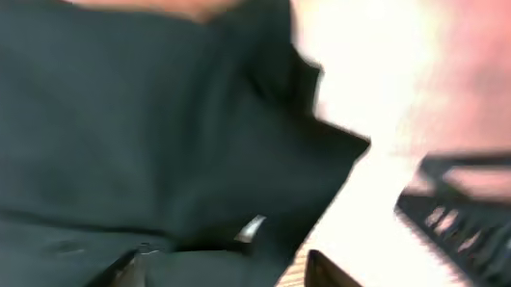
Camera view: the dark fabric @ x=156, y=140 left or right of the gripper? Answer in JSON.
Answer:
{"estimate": "left"}
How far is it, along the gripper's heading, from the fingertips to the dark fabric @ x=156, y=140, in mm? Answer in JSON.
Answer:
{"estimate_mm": 126}
